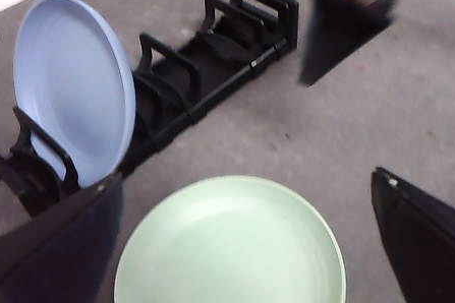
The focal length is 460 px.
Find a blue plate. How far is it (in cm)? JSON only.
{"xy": [74, 86], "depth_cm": 49.7}
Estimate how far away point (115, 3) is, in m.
0.76
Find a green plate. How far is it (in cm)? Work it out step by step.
Position in the image: (231, 258)
Endpoints: (121, 255), (341, 255)
Apparent size = 341 - 121 = 220 px
True size ≈ 19.9 cm
Distance = focal length · true size / apparent size = 460 · 19.9 / 220 = 41.6 cm
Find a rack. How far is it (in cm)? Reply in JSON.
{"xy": [159, 92], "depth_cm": 50.4}
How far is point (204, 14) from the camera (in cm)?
73.0
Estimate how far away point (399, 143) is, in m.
0.53
